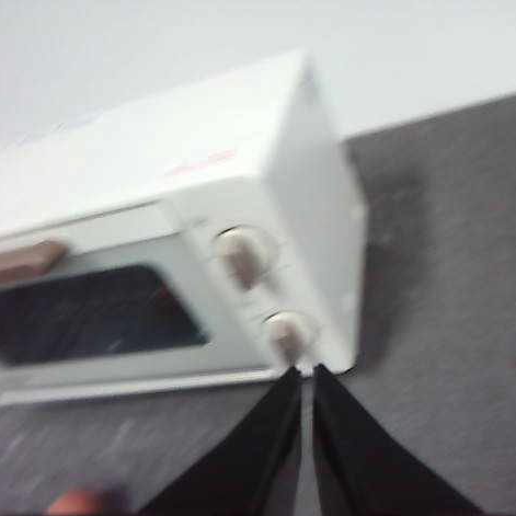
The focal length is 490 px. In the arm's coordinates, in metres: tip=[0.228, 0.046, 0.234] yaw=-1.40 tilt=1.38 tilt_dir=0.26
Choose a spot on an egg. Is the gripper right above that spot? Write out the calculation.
Egg: at (78, 503)
Going straight down, the gripper lands: below the picture
Gap right in the picture ≈ -0.242 m
Gap up in the picture ≈ 0.112 m
Picture right, in the arm's axes = (cos(yaw), sin(yaw)) = (cos(-1.40), sin(-1.40)) = (0.170, -0.985)
Picture up, in the arm's axes = (-sin(yaw), cos(yaw)) = (0.985, 0.170)
Move = gap right × picture right + gap up × picture up = -0.242 × (0.170, -0.985) + 0.112 × (0.985, 0.170) = (0.069, 0.257) m
New position = tip + move = (0.228, 0.046) + (0.069, 0.257) = (0.297, 0.303) m
Distance to move = √(0.069² + 0.257²) = 0.266 m
Lined up (within 0.02 m)? 0.266 ≥ 0.02, so no
